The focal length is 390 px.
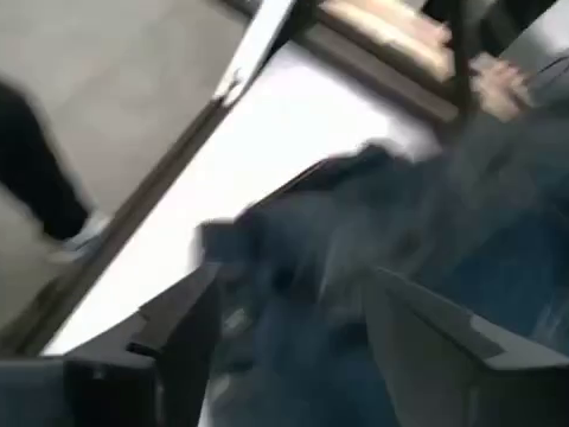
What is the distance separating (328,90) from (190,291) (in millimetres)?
379

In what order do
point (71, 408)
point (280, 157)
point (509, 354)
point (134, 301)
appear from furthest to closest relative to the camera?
point (280, 157) → point (134, 301) → point (509, 354) → point (71, 408)

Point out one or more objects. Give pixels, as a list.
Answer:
- denim (442, 237)

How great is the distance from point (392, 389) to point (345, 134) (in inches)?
13.45

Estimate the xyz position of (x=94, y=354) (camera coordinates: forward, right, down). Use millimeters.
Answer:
(57, -29, 22)

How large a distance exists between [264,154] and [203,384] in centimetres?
29.3

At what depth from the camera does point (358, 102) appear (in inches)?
16.96

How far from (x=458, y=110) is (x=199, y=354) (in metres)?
0.440

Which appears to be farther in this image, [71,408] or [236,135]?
[236,135]

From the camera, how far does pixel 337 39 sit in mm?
433

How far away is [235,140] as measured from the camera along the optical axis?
0.357m

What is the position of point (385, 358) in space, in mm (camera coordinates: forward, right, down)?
(92, 23, 34)

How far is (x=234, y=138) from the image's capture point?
357 millimetres

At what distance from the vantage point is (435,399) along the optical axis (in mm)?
72

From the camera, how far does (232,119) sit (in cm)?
36.1

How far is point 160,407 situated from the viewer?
58 mm

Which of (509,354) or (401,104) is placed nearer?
(509,354)

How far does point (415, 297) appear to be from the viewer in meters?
0.085
